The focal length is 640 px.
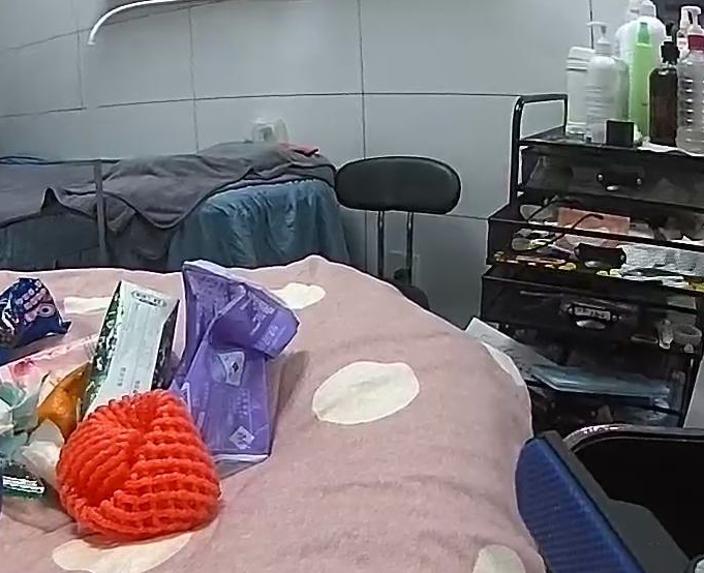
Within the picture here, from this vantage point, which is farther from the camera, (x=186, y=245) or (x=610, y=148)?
(x=186, y=245)

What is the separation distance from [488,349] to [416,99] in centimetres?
113.5

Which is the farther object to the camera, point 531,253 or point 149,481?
point 531,253

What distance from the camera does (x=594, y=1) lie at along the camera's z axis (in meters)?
1.253

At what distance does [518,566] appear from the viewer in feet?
0.921

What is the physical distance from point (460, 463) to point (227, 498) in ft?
0.419

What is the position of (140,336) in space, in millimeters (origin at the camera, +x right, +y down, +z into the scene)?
(-141, 34, 408)

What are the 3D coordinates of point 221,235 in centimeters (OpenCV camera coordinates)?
(-24.8, -9.8, 119.8)

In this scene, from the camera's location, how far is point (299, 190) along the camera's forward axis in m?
1.389

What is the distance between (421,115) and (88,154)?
134.6 cm

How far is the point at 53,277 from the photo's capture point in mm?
693

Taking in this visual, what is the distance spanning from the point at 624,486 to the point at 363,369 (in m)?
0.242

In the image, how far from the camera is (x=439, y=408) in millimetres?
392

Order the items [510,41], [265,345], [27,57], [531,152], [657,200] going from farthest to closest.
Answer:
[27,57] > [510,41] > [531,152] > [657,200] > [265,345]

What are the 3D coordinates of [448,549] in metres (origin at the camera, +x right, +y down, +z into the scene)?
(0.045, 0.116, 0.263)

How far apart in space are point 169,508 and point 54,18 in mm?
2443

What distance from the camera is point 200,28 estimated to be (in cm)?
181.2

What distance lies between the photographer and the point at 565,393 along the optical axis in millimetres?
857

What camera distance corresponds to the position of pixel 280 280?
1.985 ft

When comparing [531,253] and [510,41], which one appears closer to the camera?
[531,253]

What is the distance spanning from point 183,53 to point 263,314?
1.689 metres

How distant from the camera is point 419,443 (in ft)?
1.152

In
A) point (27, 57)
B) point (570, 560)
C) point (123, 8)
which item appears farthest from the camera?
point (27, 57)
